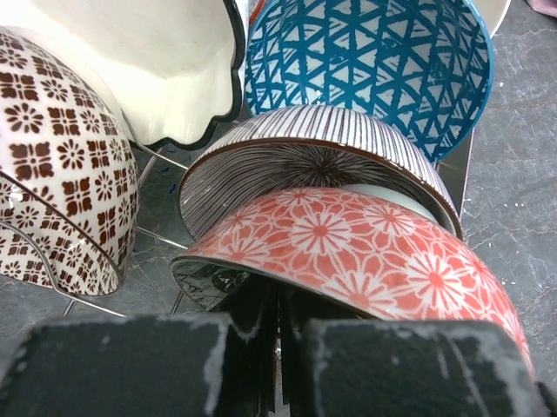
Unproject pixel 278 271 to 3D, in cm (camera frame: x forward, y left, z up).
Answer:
(7.6, 0.1, -1.4)

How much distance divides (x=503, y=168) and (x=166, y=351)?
35.7 centimetres

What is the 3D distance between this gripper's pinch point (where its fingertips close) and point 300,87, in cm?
10.1

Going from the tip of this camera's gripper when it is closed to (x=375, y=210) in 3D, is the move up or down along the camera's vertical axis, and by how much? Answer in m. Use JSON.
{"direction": "up", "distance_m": 0.018}

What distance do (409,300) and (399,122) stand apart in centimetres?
14.3

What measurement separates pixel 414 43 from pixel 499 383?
0.574ft

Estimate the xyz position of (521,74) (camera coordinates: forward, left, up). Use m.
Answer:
(0.363, -0.257, 0.145)

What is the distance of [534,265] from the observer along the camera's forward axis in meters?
0.29

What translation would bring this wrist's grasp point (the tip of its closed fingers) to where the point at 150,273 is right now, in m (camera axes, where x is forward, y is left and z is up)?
(0.049, 0.076, -0.019)

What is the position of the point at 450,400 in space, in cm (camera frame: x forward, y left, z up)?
(3.0, -1.5, -1.7)

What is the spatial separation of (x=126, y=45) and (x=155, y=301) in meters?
0.14

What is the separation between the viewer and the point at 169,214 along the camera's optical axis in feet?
0.69

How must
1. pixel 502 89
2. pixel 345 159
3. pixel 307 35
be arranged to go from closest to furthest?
pixel 345 159
pixel 307 35
pixel 502 89

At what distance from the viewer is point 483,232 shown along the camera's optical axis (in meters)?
0.28

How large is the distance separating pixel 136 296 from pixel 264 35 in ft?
0.51

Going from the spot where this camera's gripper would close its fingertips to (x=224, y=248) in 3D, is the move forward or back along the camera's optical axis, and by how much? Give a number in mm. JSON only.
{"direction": "back", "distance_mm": 59}

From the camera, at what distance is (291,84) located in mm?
194

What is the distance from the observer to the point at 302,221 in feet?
0.29

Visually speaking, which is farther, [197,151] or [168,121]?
[197,151]

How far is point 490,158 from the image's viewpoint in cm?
31.1

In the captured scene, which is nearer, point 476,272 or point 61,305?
point 476,272

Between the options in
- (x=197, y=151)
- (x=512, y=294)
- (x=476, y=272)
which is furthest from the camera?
(x=512, y=294)

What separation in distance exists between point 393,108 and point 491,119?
19.7cm

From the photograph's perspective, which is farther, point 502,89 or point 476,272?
point 502,89

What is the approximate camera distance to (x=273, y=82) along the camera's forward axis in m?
0.19

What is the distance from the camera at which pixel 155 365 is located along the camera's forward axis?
1.25 inches

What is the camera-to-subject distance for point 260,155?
0.13 meters
